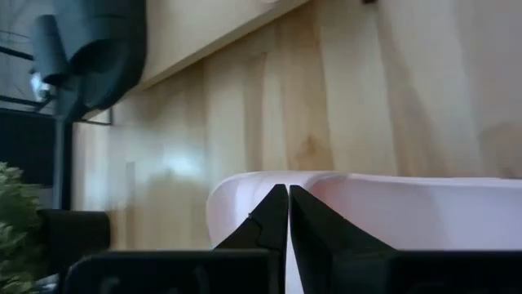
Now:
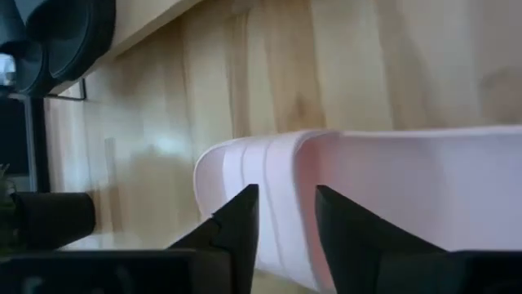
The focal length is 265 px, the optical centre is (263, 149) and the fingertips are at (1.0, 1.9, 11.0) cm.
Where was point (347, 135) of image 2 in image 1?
[354, 178]
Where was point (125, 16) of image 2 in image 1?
[155, 56]
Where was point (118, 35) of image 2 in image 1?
[148, 72]
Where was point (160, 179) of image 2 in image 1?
[175, 203]
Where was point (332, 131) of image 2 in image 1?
[340, 174]
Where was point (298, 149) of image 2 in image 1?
[309, 187]
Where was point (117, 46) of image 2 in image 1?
[146, 82]
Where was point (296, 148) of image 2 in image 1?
[307, 186]
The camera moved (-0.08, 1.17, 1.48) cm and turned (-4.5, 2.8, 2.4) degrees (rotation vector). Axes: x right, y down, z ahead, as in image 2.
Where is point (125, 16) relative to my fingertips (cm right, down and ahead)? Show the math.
In image 1: (155, 56)
Lens distortion: small
Corrected for the turn = (155, 56) rotated by (4.5, -2.8, -2.4) degrees = (131, 35)
Parallax in y = 35 - 16 = 19 px
Pixels from centre = 35 - 149 = -114 px
Depth = (focal length · move down - pixels from centre · move ahead) / parallax = (265 · 1.17 - (-114) · 1.48) / 19 = (310.05 - (-168.72)) / 19 = 478.77 / 19 = 25.2 cm
Right of the camera ≈ -13.3 cm
Down from the camera ≈ -12.8 cm
Offset = (right, down, depth) - fingertips = (-13.3, -12.8, 25.2) - (1.0, 1.9, 11.0) = (-14.3, -14.7, 14.2) cm
Would closing now pinch that exact spot? no
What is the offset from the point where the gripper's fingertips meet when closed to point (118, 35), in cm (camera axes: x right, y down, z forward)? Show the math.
In image 1: (148, 72)
Lens distortion: small
Corrected for the turn = (148, 72) rotated by (4.5, -2.8, -2.4) degrees = (125, 52)
Parallax in y = 52 - 35 = 17 px
Pixels from centre = 52 - 149 = -97 px
Depth = (focal length · move down - pixels from centre · move ahead) / parallax = (265 · 1.17 - (-97) · 1.48) / 17 = (310.05 - (-143.56)) / 17 = 453.61 / 17 = 26.7 cm
Right of the camera ≈ -14.8 cm
Down from the camera ≈ -11.6 cm
Offset = (right, down, depth) - fingertips = (-14.8, -11.6, 26.7) - (1.0, 1.9, 11.0) = (-15.8, -13.5, 15.7) cm
Would closing now pinch that exact spot? no
